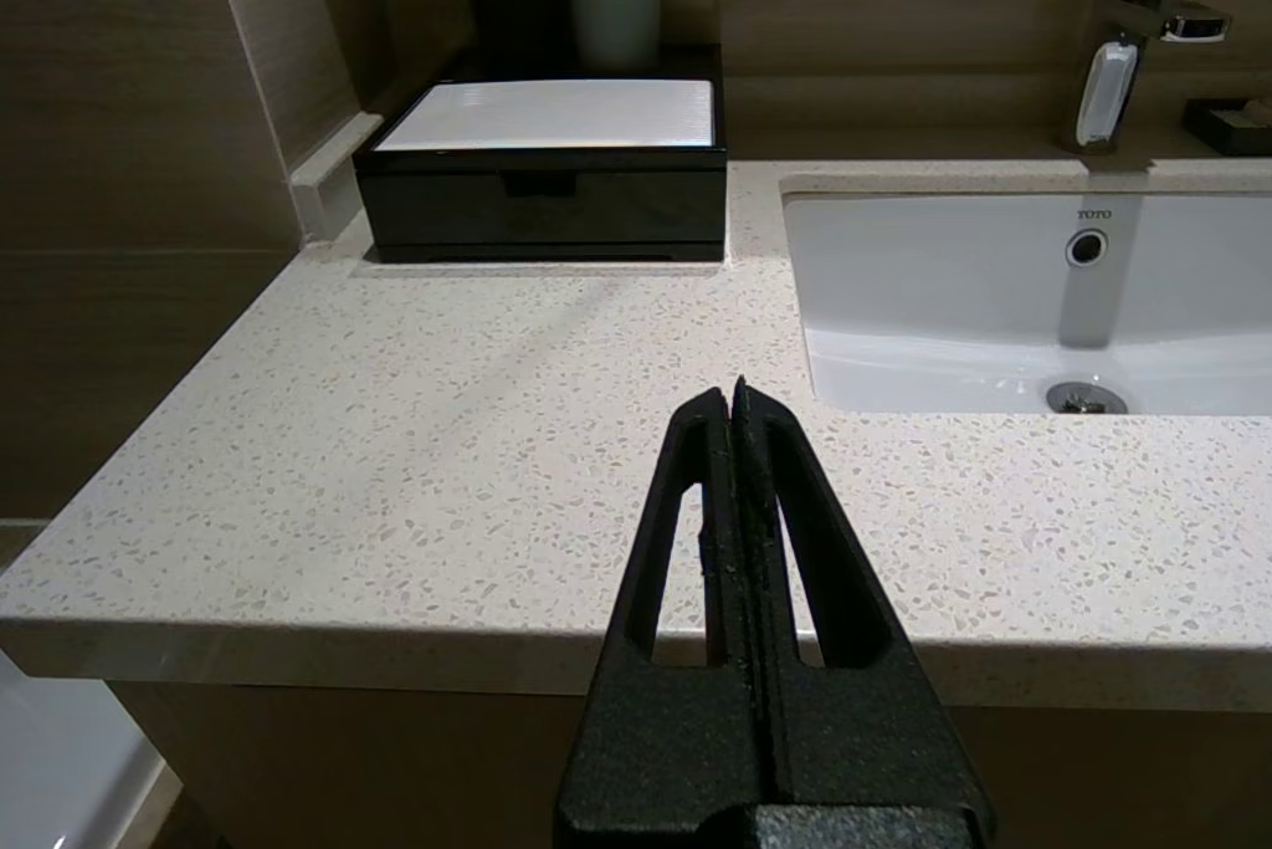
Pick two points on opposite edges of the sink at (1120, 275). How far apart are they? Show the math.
Actual size ~ 15.2 cm
Edge pixels: (1120, 194), (1120, 395)
Apparent size = 395 - 194 = 201 px
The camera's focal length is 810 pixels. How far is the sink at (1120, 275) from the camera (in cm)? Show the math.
Distance = focal length * actual size / apparent size = 810 * 15.2 / 201 = 61.3 cm
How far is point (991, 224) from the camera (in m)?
0.615
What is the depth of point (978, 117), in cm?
67.5
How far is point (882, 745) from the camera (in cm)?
7.4
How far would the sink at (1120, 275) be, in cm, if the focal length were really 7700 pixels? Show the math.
Distance = focal length * actual size / apparent size = 7700 * 15.2 / 201 = 582.3 cm
